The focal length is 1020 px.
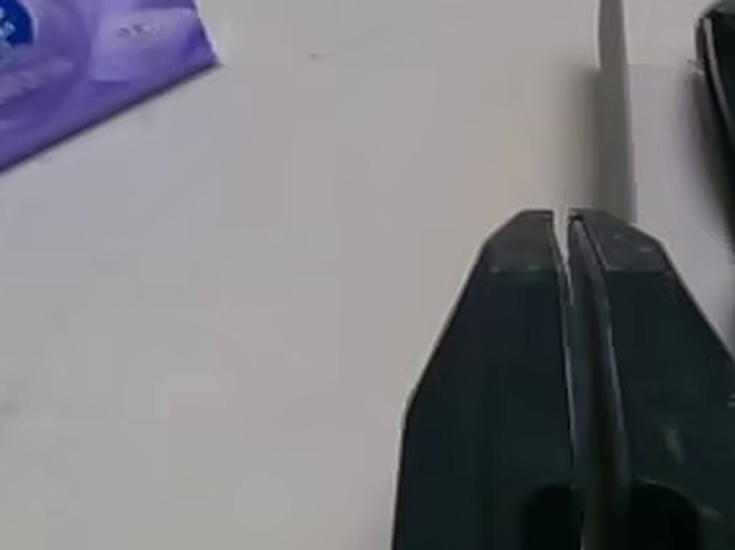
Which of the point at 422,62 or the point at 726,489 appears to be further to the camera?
the point at 422,62

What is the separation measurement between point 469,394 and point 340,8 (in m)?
0.260

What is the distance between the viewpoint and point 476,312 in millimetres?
101

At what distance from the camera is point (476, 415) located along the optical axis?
3.49 inches

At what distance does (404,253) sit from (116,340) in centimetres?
7.2

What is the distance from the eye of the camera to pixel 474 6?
0.316m

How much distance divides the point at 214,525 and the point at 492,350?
0.439 ft

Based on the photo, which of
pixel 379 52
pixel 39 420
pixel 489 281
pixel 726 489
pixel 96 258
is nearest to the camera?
pixel 726 489

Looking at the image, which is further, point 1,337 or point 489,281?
point 1,337

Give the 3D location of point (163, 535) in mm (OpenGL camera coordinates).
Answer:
(-40, -52, -216)

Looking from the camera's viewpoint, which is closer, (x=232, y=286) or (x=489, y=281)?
(x=489, y=281)

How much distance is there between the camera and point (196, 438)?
230mm

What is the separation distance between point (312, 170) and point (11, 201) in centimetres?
8.8

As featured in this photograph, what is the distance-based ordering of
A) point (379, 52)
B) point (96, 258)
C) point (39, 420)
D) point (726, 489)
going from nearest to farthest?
point (726, 489) < point (39, 420) < point (96, 258) < point (379, 52)

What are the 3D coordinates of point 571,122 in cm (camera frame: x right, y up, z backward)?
(5.6, 4.2, -27.0)

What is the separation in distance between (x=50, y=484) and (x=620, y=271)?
166mm

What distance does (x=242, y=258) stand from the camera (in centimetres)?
26.4

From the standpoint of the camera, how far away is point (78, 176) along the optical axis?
11.84 inches

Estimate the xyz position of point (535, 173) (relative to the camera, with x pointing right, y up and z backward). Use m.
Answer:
(0.044, 0.027, -0.260)

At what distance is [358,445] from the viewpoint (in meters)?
0.219

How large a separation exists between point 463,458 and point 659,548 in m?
0.017

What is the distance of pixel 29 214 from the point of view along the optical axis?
294 millimetres

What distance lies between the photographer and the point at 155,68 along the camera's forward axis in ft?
1.014
